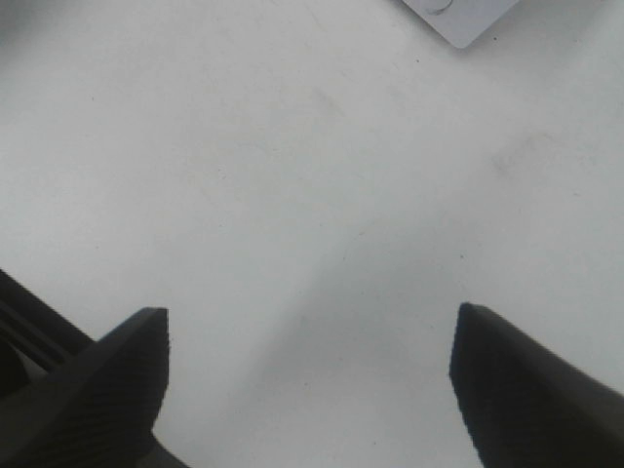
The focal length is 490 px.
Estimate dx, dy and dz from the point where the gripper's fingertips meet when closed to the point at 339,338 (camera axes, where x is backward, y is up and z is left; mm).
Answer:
(-203, -51, -18)

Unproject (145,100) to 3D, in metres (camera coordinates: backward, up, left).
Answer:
(-0.325, 0.076, 0.110)

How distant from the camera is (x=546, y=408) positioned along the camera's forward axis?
0.081 m

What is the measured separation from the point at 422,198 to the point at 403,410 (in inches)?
5.72

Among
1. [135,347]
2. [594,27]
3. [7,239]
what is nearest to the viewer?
[135,347]

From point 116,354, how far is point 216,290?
0.226m

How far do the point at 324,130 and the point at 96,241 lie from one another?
16.7 cm

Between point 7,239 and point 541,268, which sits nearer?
point 7,239

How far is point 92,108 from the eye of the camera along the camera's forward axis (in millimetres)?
319

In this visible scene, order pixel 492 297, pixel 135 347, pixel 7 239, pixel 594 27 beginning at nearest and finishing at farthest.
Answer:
pixel 135 347 < pixel 7 239 < pixel 492 297 < pixel 594 27

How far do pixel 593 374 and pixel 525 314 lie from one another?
0.068 meters

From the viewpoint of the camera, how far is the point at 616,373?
0.359 m

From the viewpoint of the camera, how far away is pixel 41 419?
7.0 cm

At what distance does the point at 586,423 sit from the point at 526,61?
0.375 metres

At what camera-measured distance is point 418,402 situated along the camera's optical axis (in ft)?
1.070

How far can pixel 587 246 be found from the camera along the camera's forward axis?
1.219ft

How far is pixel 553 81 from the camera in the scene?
38.9cm

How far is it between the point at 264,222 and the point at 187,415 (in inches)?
5.09

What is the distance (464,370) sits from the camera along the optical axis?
4.51 inches

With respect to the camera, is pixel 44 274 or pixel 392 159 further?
pixel 392 159

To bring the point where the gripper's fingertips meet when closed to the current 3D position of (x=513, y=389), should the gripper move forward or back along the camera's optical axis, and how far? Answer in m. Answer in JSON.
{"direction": "back", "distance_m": 0.028}

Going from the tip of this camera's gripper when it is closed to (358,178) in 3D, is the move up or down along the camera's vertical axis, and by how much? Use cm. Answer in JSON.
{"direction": "up", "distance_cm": 5.7}

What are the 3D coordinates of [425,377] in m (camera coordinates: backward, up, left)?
(-0.330, -0.109, -0.076)

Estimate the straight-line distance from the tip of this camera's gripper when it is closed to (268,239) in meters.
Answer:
0.207

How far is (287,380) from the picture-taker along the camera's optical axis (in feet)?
1.028

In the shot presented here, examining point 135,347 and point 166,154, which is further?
point 166,154

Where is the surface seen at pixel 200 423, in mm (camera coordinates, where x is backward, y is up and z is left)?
(-304, -129, 69)
